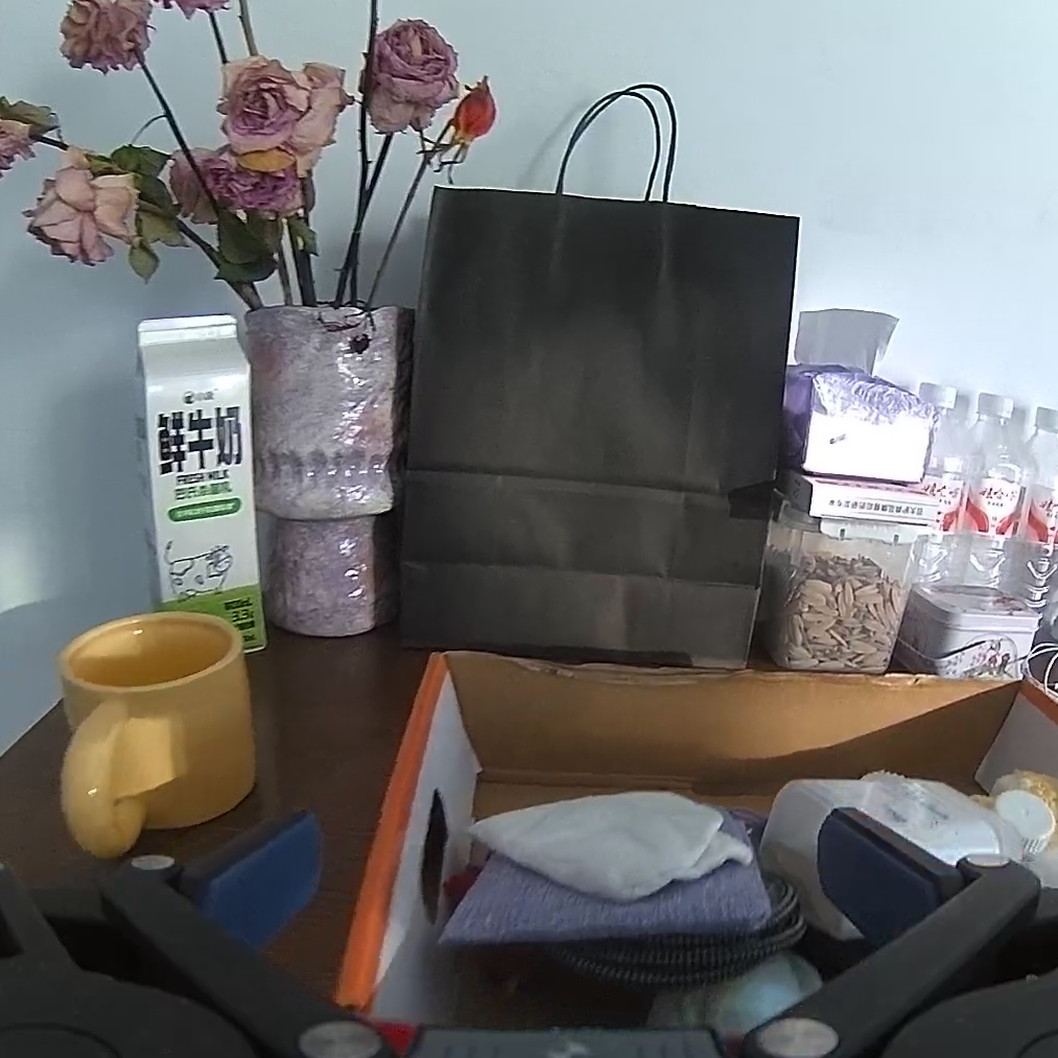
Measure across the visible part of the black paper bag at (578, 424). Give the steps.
Actual span: about 25.4 cm
Endpoints: (410, 410), (781, 443)
Apparent span = sqrt((781 - 410)^2 + (443 - 410)^2) = 372 px
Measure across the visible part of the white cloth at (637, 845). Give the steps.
Actual span: about 8.1 cm
Endpoints: (506, 858), (742, 836)
Apparent span = sqrt((742 - 506)^2 + (858 - 836)^2) = 237 px
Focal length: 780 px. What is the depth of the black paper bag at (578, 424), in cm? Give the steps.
Depth = focal length * actual span / apparent span = 780 * 25.4 / 372 = 53.3 cm
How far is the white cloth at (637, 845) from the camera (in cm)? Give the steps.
Depth = focal length * actual span / apparent span = 780 * 8.1 / 237 = 26.7 cm
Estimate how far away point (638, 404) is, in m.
0.51
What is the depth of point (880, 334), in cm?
47.8
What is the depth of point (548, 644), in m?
0.56
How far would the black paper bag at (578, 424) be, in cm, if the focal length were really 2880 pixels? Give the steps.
Depth = focal length * actual span / apparent span = 2880 * 25.4 / 372 = 196.6 cm
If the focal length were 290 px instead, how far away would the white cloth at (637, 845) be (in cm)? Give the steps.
Depth = focal length * actual span / apparent span = 290 * 8.1 / 237 = 9.9 cm
